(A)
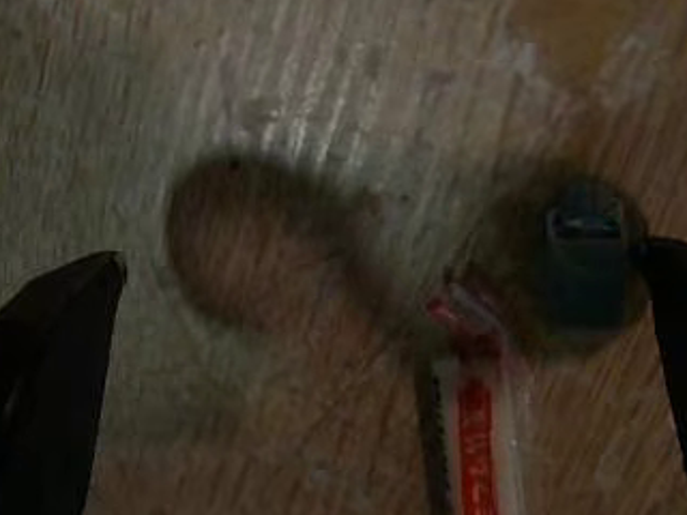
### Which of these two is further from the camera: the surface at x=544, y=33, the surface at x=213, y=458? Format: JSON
{"answer": "surface at x=213, y=458"}

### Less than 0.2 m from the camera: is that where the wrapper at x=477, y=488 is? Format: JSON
{"answer": true}

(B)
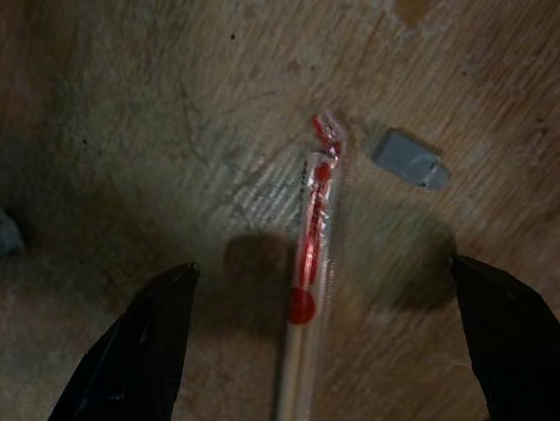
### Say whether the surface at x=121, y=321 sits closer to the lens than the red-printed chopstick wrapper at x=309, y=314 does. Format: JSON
{"answer": true}

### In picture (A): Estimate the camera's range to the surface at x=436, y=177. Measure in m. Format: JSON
{"answer_m": 0.120}

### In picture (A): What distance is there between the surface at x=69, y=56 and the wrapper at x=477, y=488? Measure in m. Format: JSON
{"answer_m": 0.084}

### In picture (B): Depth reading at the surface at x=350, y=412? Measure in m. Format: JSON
{"answer_m": 0.120}

